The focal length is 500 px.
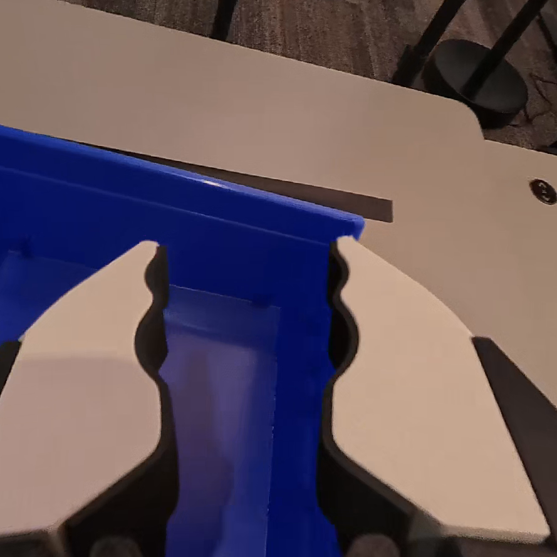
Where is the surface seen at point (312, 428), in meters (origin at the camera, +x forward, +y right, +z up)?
(0.265, 0.017, -0.078)

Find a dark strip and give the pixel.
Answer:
(353, 202)

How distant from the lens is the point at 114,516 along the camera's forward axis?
0.068m

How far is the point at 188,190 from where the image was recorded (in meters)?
0.265

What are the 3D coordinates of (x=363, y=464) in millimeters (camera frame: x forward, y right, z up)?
(71, 12, -26)

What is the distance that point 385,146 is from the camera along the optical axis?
1.564 ft

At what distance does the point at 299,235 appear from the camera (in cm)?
29.1

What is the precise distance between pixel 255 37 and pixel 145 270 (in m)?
1.731

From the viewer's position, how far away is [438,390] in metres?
0.084

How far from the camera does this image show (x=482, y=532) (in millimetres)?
64

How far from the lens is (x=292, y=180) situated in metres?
0.421

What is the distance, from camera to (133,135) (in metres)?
0.388

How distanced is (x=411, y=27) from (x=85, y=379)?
7.233ft
